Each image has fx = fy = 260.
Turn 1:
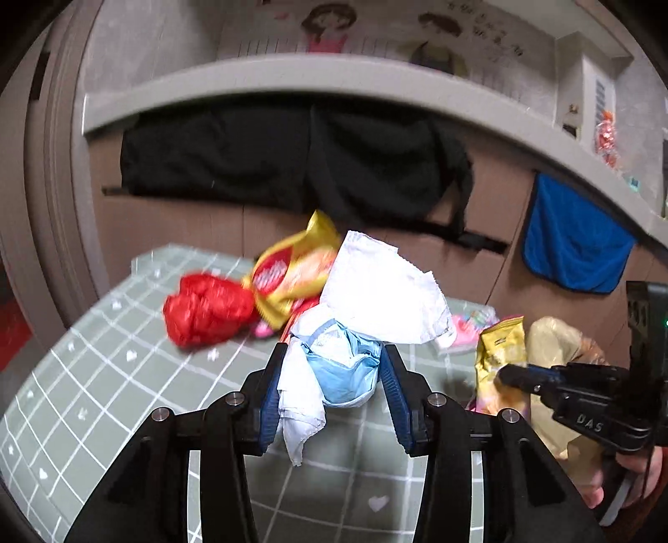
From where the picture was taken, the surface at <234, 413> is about 67 millimetres away.
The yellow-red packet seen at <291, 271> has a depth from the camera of 245 millimetres.
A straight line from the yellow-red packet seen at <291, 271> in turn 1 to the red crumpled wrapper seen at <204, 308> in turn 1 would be 94 millimetres long.
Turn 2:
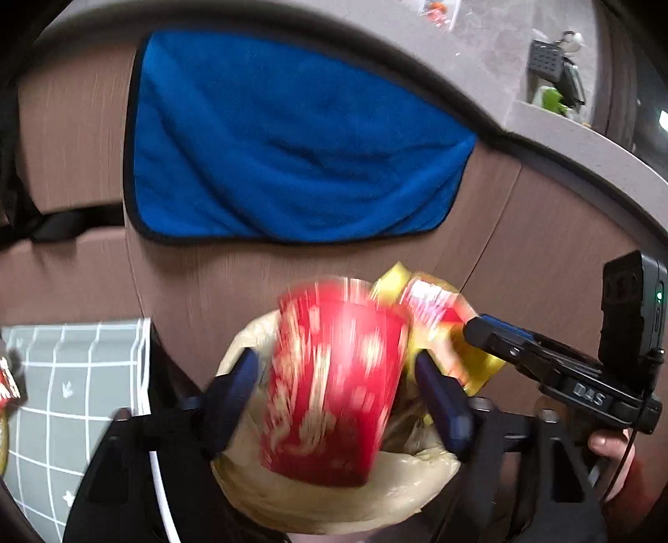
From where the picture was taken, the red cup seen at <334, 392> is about 83 millimetres away.
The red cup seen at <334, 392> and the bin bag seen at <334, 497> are 114 millimetres apart.
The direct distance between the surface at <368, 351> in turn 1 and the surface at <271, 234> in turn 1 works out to 330 millimetres.
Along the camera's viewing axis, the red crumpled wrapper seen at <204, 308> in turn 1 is 225 millimetres out.
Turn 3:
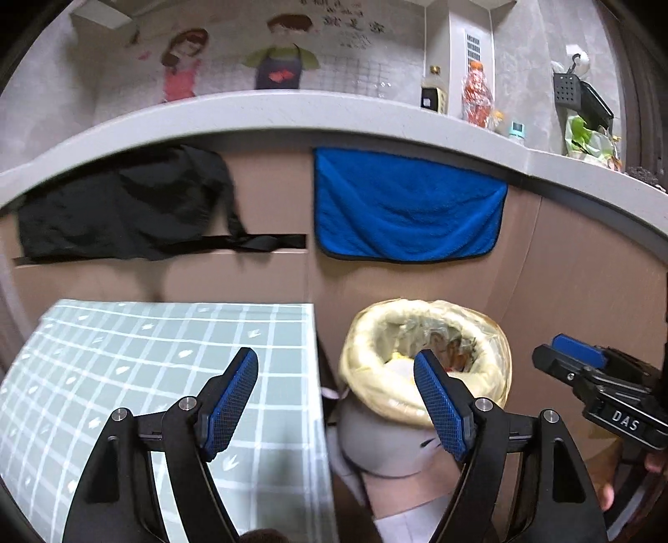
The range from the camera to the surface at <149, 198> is 306 millimetres.
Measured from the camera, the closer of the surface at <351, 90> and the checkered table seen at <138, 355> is the checkered table seen at <138, 355>.
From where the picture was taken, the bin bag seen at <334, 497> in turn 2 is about 126 millimetres away.
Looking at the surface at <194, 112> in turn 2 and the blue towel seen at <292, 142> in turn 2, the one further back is the blue towel seen at <292, 142> in turn 2.
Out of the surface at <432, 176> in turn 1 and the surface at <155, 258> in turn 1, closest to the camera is the surface at <432, 176> in turn 1.
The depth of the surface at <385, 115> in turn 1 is 286 millimetres.
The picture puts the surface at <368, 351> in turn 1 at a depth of 118 millimetres.
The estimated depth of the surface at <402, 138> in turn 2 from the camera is 214 millimetres.
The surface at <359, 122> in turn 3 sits 296 millimetres from the camera.
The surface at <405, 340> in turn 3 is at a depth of 469 millimetres.
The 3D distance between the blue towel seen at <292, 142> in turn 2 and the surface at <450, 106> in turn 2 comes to 189 millimetres.
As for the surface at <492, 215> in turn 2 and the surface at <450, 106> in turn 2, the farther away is the surface at <492, 215> in turn 2.
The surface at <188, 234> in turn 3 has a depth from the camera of 341 millimetres.
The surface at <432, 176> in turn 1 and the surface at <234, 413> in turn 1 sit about 344 millimetres from each other.
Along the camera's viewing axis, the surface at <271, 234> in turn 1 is 406 millimetres out.
